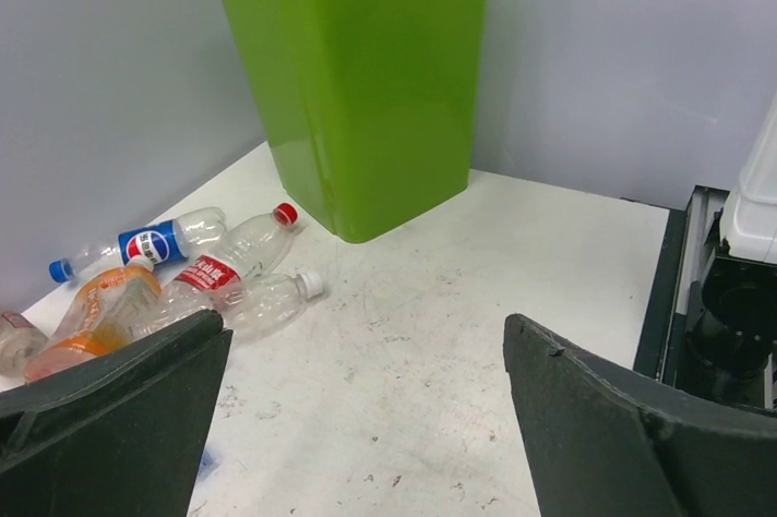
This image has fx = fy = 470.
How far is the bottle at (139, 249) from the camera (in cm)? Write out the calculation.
True size ≈ 23.5 cm
Opposite edges: (52, 277), (224, 224)
Size in pixels = sqrt((224 - 52)^2 + (277 - 224)^2) = 180 px
Distance = focal length * true size / size in pixels = 470 * 23.5 / 180 = 61.4 cm
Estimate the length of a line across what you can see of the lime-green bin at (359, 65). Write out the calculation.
True size ≈ 29.6 cm
Opposite edges: (262, 121), (473, 121)
Size in pixels = 473 - 262 = 211 px
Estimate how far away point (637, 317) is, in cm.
51.8
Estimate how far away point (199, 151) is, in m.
0.803
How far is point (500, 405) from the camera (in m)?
0.456
